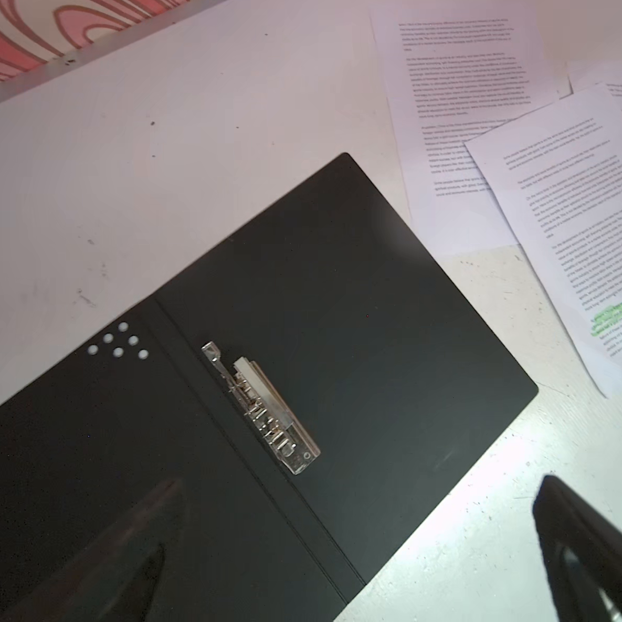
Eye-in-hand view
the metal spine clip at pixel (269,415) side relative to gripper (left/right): left
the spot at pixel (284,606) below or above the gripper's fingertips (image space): below
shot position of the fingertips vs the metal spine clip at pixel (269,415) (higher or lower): lower
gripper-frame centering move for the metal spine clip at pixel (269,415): left: 7.2 centimeters, down: 13.7 centimeters
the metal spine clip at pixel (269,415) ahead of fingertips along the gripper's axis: 17.8 centimeters
